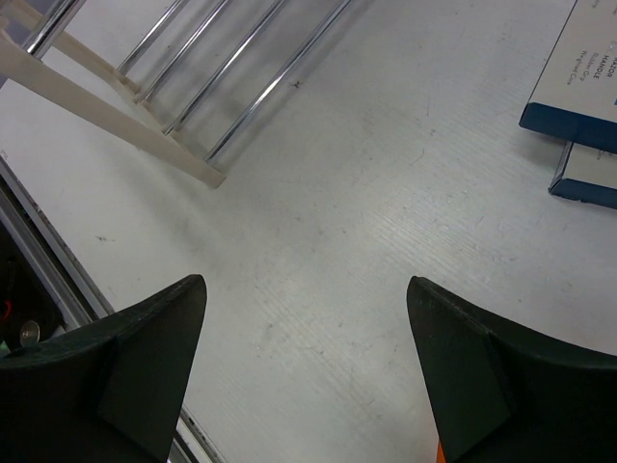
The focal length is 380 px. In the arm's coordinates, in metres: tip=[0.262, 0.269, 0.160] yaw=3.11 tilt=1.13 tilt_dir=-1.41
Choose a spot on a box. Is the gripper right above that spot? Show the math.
Box: at (585, 177)
Spot straight below the gripper: (376, 297)
Offset right in the picture ≈ 0.139 m
Offset up in the picture ≈ 0.069 m
Picture right, in the arm's axes = (cos(yaw), sin(yaw)) = (cos(3.11), sin(3.11)) = (-1.000, 0.032)
Picture up, in the arm's axes = (-sin(yaw), cos(yaw)) = (-0.032, -1.000)
Move = offset right * picture right + offset up * picture up = 0.139 * (-1.000, 0.032) + 0.069 * (-0.032, -1.000) = (-0.141, -0.065) m
New position = tip + move = (0.262, 0.269) + (-0.141, -0.065) = (0.121, 0.204) m
Distance to move = sqrt((-0.141)^2 + (-0.065)^2) = 0.155 m
Lined up (within 0.02 m)? 0.155 >= 0.02, so no
